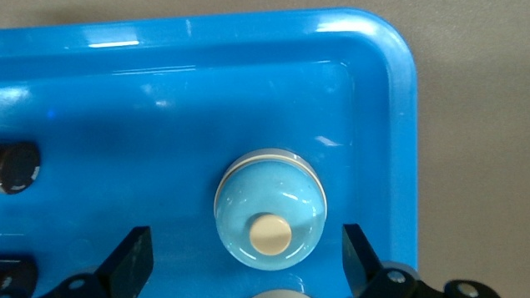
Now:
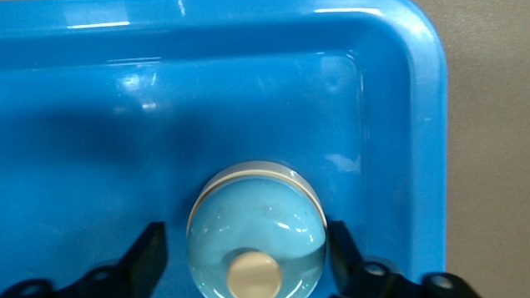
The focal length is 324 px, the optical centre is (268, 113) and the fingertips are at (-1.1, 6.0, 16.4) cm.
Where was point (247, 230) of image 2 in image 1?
[263, 199]
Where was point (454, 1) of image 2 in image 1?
[425, 15]
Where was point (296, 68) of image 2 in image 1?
[300, 74]
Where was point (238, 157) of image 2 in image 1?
[253, 145]
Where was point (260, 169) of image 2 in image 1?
[271, 154]
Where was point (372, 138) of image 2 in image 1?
[361, 128]
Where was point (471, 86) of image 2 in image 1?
[439, 84]
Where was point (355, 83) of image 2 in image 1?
[348, 86]
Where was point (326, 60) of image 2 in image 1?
[325, 67]
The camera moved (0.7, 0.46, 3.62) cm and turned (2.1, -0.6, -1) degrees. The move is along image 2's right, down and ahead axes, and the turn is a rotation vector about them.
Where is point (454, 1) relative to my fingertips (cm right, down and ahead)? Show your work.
Match in image 1: (425, 15)
Lens distortion: small
Without the rotation = (425, 15) rotated by (-2.1, 0.6, 1) degrees = (429, 30)
Parallax in y = 30 - 1 = 29 px
Pixels from centre = 30 - 113 = -83 px
Depth = (focal length · move down - pixels from centre · move ahead) / parallax = (324 · 0.46 - (-83) · 3.62) / 29 = (149.04 - (-300.46)) / 29 = 449.5 / 29 = 15.5 cm
Right of the camera = (x - centre x) · depth / focal length = (454 - 268) · 15.5 / 324 = 8.9 cm
Down from the camera = (y - centre y) · depth / focal length = (1 - 113) · 15.5 / 324 = -5.4 cm
Offset = (right, down, depth) - fingertips = (8.9, -5.4, 15.5) - (-1.1, 6.0, 16.4) = (10.0, -11.4, -0.9) cm
If I closed now, would that point be between the fingertips? no
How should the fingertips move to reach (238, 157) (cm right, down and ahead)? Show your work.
Match in image 1: (253, 145)
Lens distortion: small
Without the rotation = (253, 145) rotated by (-2.1, 0.6, 1) degrees = (256, 157)
Parallax in x = 256 - 238 = 18 px
Pixels from centre = 256 - 268 = -12 px
Depth = (focal length · move right - pixels from centre · move ahead) / parallax = (324 · 0.7 - (-12) · 3.62) / 18 = (226.8 - (-43.44)) / 18 = 270.24 / 18 = 15.0 cm
Right of the camera = (x - centre x) · depth / focal length = (238 - 268) · 15.0 / 324 = -1.4 cm
Down from the camera = (y - centre y) · depth / focal length = (157 - 113) · 15.0 / 324 = 2.0 cm
Offset = (right, down, depth) - fingertips = (-1.4, 2.0, 15.0) - (-1.1, 6.0, 16.4) = (-0.3, -4.0, -1.4) cm
If I closed now, would that point be between the fingertips? no
